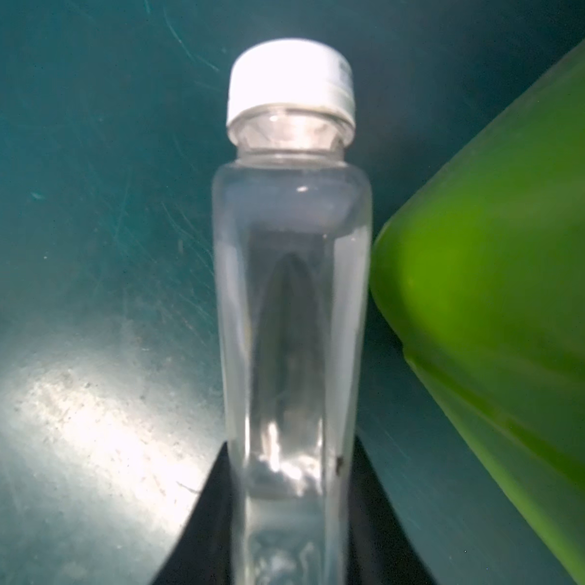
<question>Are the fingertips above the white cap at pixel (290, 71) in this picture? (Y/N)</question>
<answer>N.</answer>
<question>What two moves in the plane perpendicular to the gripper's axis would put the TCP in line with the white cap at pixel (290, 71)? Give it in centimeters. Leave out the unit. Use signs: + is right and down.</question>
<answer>0.5, -9.2</answer>
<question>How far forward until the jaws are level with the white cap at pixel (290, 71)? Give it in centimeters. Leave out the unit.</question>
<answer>3.4</answer>
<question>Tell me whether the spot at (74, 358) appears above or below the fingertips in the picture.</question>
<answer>Above.</answer>
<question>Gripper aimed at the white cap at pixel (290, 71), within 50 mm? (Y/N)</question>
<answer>N.</answer>
